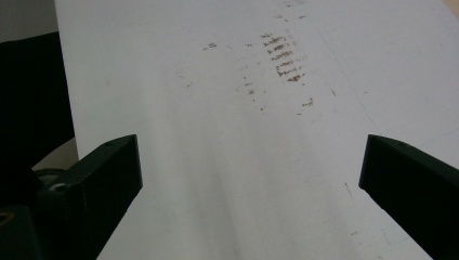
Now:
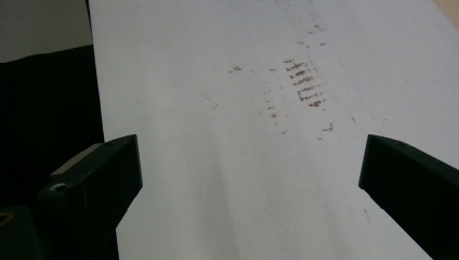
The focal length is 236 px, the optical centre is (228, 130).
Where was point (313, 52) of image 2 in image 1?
[292, 25]
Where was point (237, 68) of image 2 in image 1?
[212, 45]
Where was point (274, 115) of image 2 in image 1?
[252, 91]
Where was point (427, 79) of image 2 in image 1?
[409, 49]
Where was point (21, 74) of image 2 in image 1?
out of view
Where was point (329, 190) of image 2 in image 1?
[309, 165]
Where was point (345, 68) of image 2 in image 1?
[326, 41]
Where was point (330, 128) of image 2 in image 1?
[310, 102]
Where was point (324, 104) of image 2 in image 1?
[303, 78]
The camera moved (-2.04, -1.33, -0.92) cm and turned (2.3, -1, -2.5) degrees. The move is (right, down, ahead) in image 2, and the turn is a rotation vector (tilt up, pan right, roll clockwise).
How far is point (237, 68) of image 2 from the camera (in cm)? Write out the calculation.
Match in image 1: (212, 45)
Lens distortion: small
Corrected for the turn = (212, 45) rotated by (-2.3, 1, 2.5) degrees = (220, 55)
Disparity in x = 220 - 237 = -17 px
Pixels from centre = 220 - 228 = -8 px
Depth = (focal length * move right - pixels from centre * move ahead) / disparity = (236 * (-2.04) - (-8) * (-0.92)) / (-17) = (-481.44 - 7.36) / (-17) = -488.8 / (-17) = 28.8 cm
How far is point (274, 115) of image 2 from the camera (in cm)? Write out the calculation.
Match in image 1: (252, 91)
Lens distortion: small
Corrected for the turn = (252, 91) rotated by (-2.3, 1, 2.5) degrees = (257, 102)
Disparity in x = 257 - 274 = -17 px
Pixels from centre = 257 - 228 = 29 px
Depth = (focal length * move right - pixels from centre * move ahead) / disparity = (236 * (-2.04) - 29 * (-0.92)) / (-17) = (-481.44 - (-26.68)) / (-17) = -454.76 / (-17) = 26.8 cm
